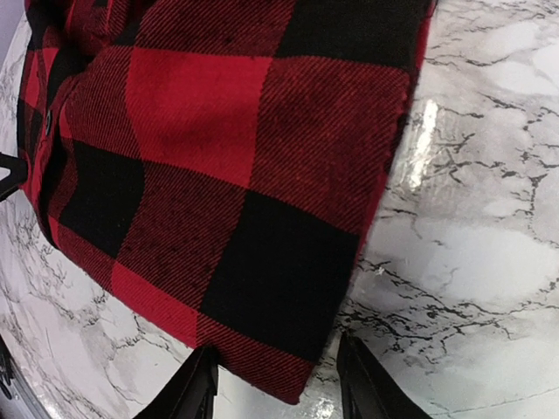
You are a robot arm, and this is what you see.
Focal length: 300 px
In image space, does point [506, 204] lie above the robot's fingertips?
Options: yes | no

yes

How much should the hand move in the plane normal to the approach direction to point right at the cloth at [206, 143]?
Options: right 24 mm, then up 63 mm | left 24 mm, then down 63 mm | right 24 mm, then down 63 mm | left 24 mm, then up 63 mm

left 24 mm, then up 63 mm

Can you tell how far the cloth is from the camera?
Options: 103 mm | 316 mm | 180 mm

103 mm

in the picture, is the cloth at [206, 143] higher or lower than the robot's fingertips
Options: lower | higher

higher

